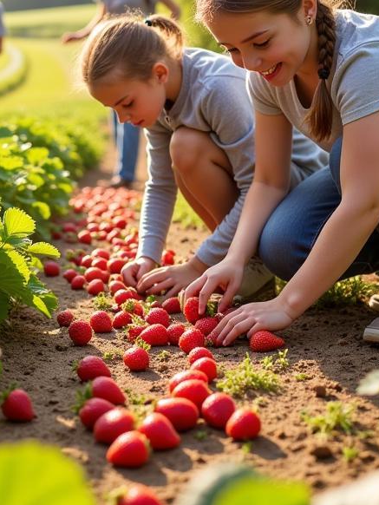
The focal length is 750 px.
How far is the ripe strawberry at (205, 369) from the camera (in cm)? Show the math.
Endpoints: (194, 361), (217, 378)
Actual span ≈ 9.4 cm
Apparent span = √((217 - 194)² + (378 - 361)²) = 29 px
Distance = focal length × actual span / apparent span = 750 × 9.4 / 29 = 243.1 cm
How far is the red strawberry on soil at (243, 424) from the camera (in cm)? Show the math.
Endpoints: (225, 425), (261, 425)
Actual span ≈ 10.1 cm
Apparent span = 261 - 225 = 36 px
Distance = focal length × actual span / apparent span = 750 × 10.1 / 36 = 210.4 cm
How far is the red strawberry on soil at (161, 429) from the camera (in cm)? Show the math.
Endpoints: (147, 414), (172, 449)
Actual span ≈ 11.8 cm
Apparent span = √((172 - 147)² + (449 - 414)²) = 43 px
Distance = focal length × actual span / apparent span = 750 × 11.8 / 43 = 205.8 cm
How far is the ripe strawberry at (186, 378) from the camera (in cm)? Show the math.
Endpoints: (168, 387), (206, 375)
Actual span ≈ 13.0 cm
Apparent span = √((206 - 168)² + (387 - 375)²) = 40 px
Distance = focal length × actual span / apparent span = 750 × 13.0 / 40 = 243.8 cm
